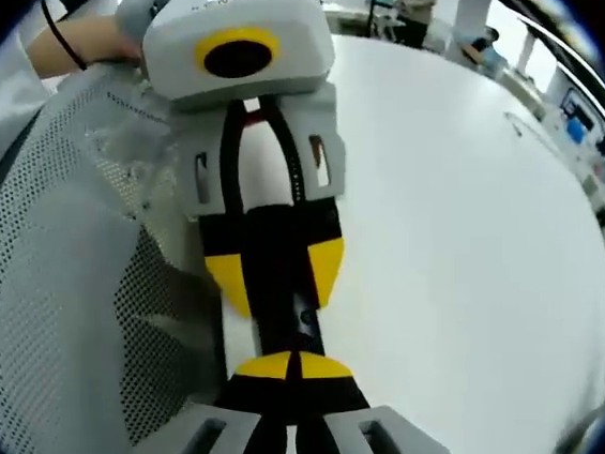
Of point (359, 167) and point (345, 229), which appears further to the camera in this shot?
point (359, 167)

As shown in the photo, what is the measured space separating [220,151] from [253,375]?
0.105m

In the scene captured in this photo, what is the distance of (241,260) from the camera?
120 millimetres

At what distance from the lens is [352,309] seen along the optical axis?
5.75 inches

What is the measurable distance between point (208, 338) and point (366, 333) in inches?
4.66

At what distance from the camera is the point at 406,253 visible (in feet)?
0.551

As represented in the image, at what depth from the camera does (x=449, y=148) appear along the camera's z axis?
0.242m

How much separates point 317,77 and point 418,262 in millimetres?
149

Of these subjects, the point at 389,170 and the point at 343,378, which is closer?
the point at 343,378

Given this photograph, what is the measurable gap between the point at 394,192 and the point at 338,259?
0.110 m

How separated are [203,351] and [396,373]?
14.3cm

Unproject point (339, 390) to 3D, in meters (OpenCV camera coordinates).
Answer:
(0.014, 0.057, 0.065)

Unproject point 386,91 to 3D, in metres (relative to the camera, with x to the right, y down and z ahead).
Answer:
(0.137, -0.222, 0.305)

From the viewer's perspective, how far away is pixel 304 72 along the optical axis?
76mm

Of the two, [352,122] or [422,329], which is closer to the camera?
[422,329]

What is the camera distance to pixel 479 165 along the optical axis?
233 mm

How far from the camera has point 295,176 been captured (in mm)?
119

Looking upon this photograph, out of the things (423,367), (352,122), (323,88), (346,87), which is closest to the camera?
(323,88)

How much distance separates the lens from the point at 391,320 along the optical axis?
0.142m

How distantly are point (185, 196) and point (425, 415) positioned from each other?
0.716 ft

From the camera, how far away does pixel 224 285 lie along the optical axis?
0.122 metres

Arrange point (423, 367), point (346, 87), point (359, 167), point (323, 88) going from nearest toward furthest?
point (323, 88) → point (423, 367) → point (359, 167) → point (346, 87)

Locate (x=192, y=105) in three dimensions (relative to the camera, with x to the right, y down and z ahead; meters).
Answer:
(-0.052, -0.060, 0.090)
